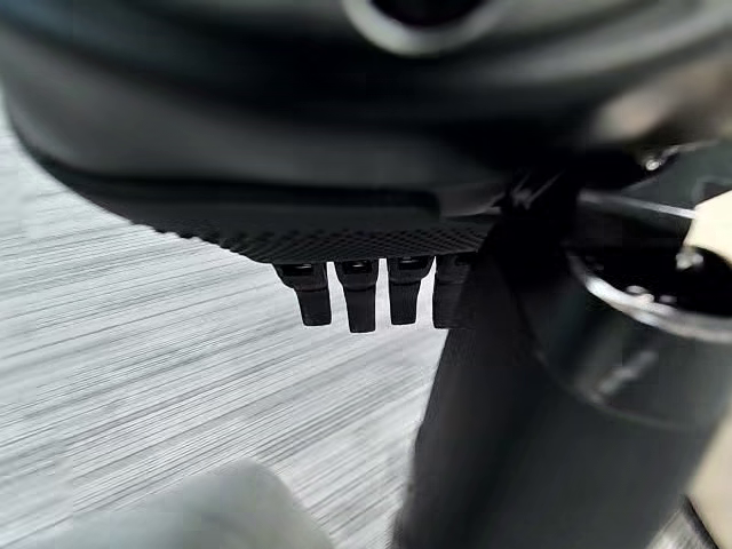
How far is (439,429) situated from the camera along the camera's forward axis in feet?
0.257

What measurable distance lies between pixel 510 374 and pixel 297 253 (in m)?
0.055

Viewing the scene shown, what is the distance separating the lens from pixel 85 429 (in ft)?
1.697

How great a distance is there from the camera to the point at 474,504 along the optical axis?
0.237 ft

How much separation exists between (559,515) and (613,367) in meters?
0.032

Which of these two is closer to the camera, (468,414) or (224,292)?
(468,414)

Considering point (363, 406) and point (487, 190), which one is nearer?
point (487, 190)

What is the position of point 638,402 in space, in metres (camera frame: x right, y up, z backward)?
(0.039, -0.017, -0.053)

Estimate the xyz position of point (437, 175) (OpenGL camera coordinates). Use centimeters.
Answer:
(1.0, 2.0, -6.0)

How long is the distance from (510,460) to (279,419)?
1.982ft

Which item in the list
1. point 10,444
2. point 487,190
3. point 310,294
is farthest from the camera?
point 10,444

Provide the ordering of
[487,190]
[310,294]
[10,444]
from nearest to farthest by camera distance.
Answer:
[487,190] → [310,294] → [10,444]

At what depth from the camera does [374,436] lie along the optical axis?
0.639 meters

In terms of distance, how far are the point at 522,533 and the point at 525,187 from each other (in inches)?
2.62

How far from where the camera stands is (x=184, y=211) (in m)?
0.064

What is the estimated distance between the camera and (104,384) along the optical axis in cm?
54.6

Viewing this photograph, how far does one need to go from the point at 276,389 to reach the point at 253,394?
3.8 cm

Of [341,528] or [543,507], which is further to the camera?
[341,528]

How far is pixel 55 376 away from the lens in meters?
0.529

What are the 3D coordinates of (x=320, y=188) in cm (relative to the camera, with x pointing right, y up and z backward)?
(-1.1, 1.8, -6.1)

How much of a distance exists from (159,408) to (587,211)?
2.182 ft

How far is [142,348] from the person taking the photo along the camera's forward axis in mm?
579

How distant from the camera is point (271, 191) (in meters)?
0.061
